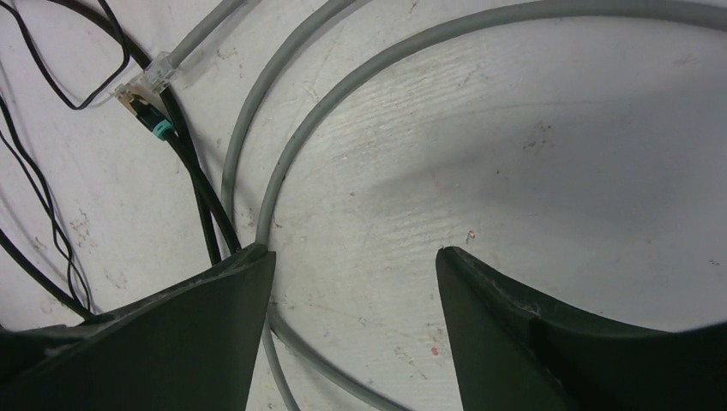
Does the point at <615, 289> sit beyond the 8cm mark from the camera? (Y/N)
Y
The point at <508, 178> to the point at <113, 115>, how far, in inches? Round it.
They're about 10in apart.
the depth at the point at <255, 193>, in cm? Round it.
Around 22cm.
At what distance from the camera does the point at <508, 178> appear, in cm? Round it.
It's roughly 17cm from the lens.
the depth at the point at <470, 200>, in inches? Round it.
About 7in.
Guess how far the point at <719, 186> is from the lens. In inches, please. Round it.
6in, roughly.
